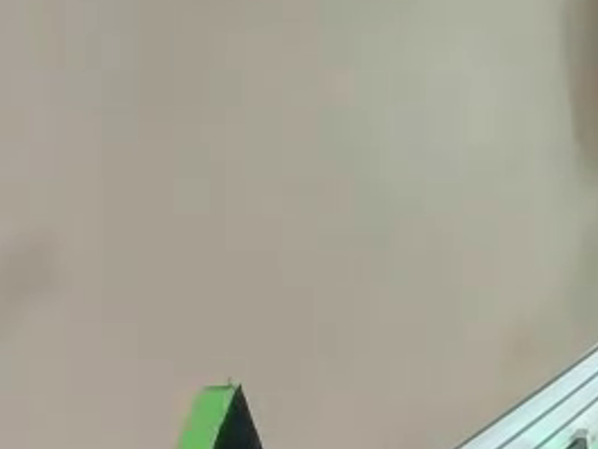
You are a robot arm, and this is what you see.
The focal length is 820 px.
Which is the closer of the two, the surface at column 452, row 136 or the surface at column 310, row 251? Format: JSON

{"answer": "surface at column 310, row 251"}

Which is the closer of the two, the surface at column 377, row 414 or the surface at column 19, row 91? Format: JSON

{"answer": "surface at column 19, row 91"}

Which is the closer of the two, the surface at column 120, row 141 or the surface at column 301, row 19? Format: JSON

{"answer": "surface at column 120, row 141"}

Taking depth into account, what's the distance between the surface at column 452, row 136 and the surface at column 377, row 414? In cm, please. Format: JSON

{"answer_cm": 16.9}

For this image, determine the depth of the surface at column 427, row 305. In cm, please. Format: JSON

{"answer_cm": 47.0}

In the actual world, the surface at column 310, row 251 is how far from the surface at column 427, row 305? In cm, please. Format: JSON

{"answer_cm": 9.9}

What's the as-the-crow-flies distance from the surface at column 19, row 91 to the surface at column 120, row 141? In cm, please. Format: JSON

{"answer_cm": 4.9}

